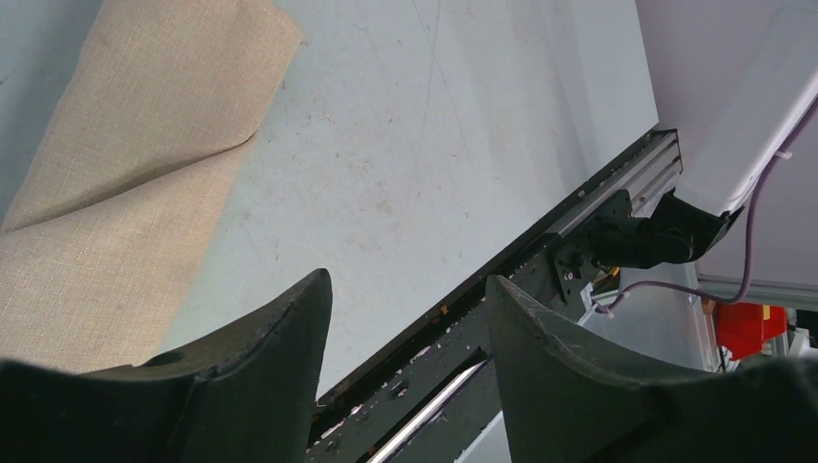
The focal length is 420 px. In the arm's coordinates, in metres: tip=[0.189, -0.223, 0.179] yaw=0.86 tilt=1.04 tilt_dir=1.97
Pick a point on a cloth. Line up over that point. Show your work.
Cloth: at (109, 224)
Going straight down, the gripper lands at: (258, 261)
Offset right in the image ~ -0.085 m
Offset up in the image ~ 0.023 m
Image right, in the arm's axes = (cos(yaw), sin(yaw)) = (cos(0.86), sin(0.86)) = (0.652, 0.758)
Image up, in the arm's axes = (-sin(yaw), cos(yaw)) = (-0.758, 0.652)
Move = offset right * image right + offset up * image up = -0.085 * (0.652, 0.758) + 0.023 * (-0.758, 0.652) = (-0.073, -0.049) m
Target = tip + move = (0.189, -0.223) + (-0.073, -0.049) = (0.116, -0.272) m
Distance to move = sqrt((-0.073)**2 + (-0.049)**2) = 0.088 m
Lined up before the move (within 0.02 m)? 0.088 >= 0.02, so no
